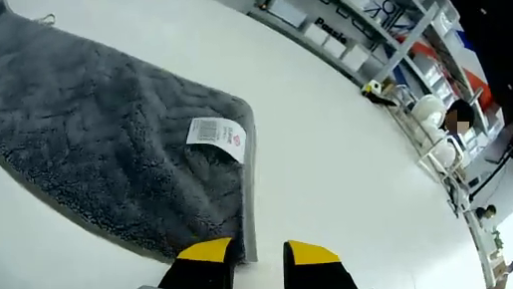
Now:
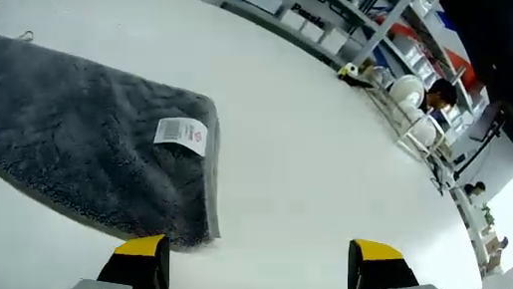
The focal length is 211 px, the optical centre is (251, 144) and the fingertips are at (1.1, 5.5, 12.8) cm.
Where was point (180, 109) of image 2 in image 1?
[215, 109]
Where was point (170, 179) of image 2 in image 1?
[204, 189]
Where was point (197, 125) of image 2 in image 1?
[236, 127]
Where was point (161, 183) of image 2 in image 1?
[194, 193]
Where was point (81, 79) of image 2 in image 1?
[103, 66]
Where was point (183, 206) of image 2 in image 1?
[219, 223]
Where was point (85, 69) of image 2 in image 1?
[108, 56]
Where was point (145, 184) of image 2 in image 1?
[174, 193]
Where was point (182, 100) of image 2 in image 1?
[216, 101]
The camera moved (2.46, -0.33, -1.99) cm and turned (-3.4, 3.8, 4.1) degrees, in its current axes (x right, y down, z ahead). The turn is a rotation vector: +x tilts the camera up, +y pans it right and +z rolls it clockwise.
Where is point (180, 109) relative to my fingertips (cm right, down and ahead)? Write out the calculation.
In image 1: (215, 109)
Lens distortion: too large to triangulate
Depth by eye ≈ 20.1 cm
Right of the camera ≈ -7.1 cm
Down from the camera ≈ -3.5 cm
Offset = (right, down, depth) - fingertips = (-7.1, -3.5, 20.1) - (1.1, 5.5, 12.8) = (-8.2, -9.0, 7.3) cm
Between the fingers? no
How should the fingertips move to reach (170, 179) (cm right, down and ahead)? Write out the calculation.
In image 1: (204, 189)
Lens distortion: too large to triangulate
Depth by eye ≈ 15.0 cm
Right of the camera ≈ -6.1 cm
Down from the camera ≈ 2.7 cm
Offset = (right, down, depth) - fingertips = (-6.1, 2.7, 15.0) - (1.1, 5.5, 12.8) = (-7.2, -2.8, 2.2) cm
Between the fingers? no
